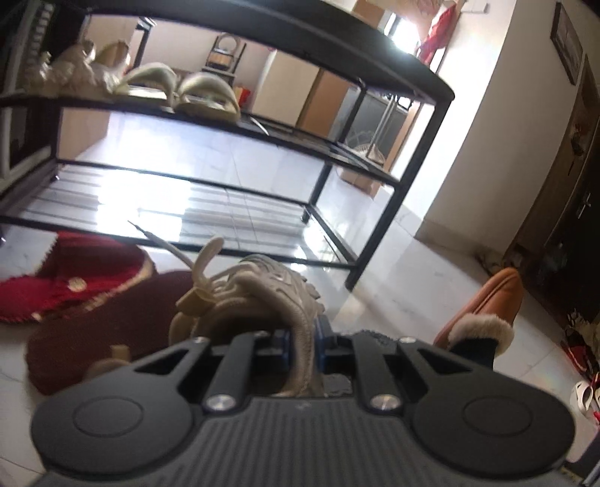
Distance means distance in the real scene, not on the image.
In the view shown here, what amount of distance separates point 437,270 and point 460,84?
2.937 feet

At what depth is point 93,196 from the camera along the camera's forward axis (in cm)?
51.0

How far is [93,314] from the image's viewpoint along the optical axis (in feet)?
0.848

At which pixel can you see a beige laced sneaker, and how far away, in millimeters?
(258, 295), 128 millimeters

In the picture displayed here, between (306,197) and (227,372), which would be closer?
(227,372)

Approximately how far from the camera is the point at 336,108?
2.475 m

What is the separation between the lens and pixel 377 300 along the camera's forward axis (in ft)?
2.058

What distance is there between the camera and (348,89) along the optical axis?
238.2cm

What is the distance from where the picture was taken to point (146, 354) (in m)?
0.261

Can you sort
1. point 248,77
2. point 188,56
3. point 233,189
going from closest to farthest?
point 233,189 < point 188,56 < point 248,77

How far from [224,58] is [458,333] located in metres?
3.017

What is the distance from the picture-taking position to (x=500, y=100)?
34.89 inches

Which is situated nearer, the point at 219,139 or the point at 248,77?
the point at 219,139

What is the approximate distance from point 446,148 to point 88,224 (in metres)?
1.306

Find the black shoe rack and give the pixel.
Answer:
(263,127)

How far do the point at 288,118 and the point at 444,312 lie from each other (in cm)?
236.9

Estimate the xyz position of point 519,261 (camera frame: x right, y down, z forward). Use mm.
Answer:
(1914, 52, 1899)

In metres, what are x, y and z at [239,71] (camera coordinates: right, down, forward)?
(-0.658, -1.969, 2.463)

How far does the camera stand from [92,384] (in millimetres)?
54
